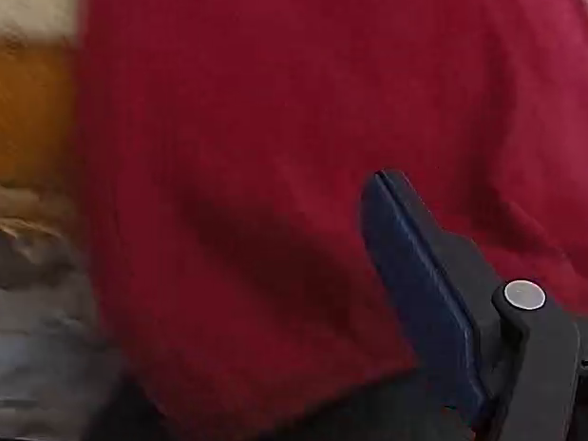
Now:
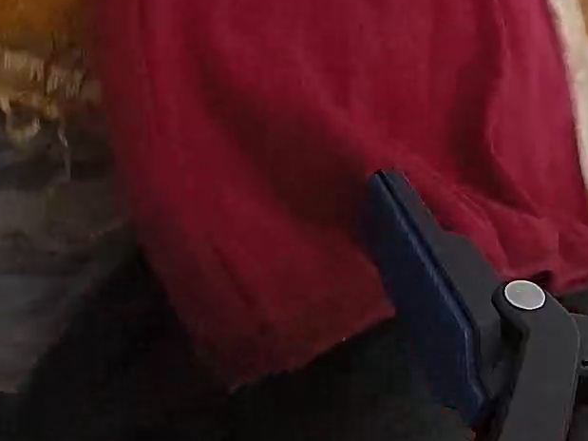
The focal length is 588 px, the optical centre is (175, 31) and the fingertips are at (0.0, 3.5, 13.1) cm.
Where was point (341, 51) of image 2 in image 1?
[328, 136]
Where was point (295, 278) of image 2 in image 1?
[260, 364]
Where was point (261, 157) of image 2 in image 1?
[231, 254]
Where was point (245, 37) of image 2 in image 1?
[215, 148]
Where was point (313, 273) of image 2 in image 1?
[279, 356]
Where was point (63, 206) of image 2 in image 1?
[83, 302]
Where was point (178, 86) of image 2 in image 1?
[146, 206]
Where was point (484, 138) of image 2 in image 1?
[494, 185]
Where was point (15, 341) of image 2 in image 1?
[69, 403]
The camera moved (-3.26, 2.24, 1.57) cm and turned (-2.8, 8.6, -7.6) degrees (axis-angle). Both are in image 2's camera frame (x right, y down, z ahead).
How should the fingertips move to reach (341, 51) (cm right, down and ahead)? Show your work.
Same point in image 1: (328, 136)
Lens distortion: small
With the camera's turn undone = (328, 136) rotated by (2.8, -8.6, 7.6) degrees = (223, 117)
Disparity in x = 223 - 341 = -118 px
Pixels from centre = 223 - 175 = 48 px
Depth = (focal length * move right - pixels from centre * move ahead) / disparity = (588 * (-3.26) - 48 * 1.57) / (-118) = (-1916.88 - 75.36) / (-118) = -1992.24 / (-118) = 16.9 cm
Right of the camera = (x - centre x) * depth / focal length = (341 - 175) * 16.9 / 588 = 4.8 cm
Down from the camera = (y - centre y) * depth / focal length = (51 - 31) * 16.9 / 588 = 0.6 cm
From the fingertips = (right, down, depth) - fingertips = (4.8, 0.6, 16.9) - (0.0, 3.5, 13.1) = (4.8, -2.9, 3.8) cm
Is that point where the fingertips would close? no
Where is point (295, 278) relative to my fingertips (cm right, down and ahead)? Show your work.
Same point in image 1: (260, 364)
Lens distortion: noticeable, but triangulation still works here
With the camera's turn undone = (260, 364) rotated by (2.8, -8.6, 7.6) degrees = (129, 328)
Disparity in x = 129 - 295 = -166 px
Pixels from centre = 129 - 175 = -46 px
Depth = (focal length * move right - pixels from centre * move ahead) / disparity = (588 * (-3.26) - (-46) * 1.57) / (-166) = (-1916.88 - (-72.22)) / (-166) = -1844.66 / (-166) = 11.1 cm
Right of the camera: about 2.5 cm
Down from the camera: about 5.1 cm
From the fingertips = (right, down, depth) - fingertips = (2.5, 5.1, 11.1) - (0.0, 3.5, 13.1) = (2.5, 1.6, -2.0) cm
Is that point where the fingertips would close? maybe
